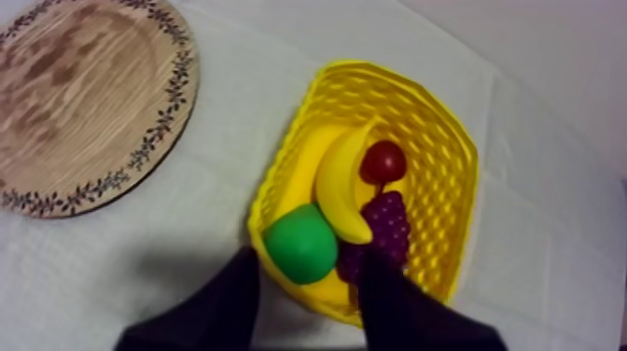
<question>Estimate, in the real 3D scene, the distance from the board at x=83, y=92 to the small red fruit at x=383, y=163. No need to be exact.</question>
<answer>~328 mm</answer>
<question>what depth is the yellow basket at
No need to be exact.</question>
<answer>341 mm.</answer>
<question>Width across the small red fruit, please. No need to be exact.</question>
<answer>It's about 51 mm across.</answer>
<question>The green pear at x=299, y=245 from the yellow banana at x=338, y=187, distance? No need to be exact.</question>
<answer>71 mm or so.</answer>
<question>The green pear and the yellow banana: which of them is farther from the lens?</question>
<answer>The yellow banana, it's more distant.</answer>
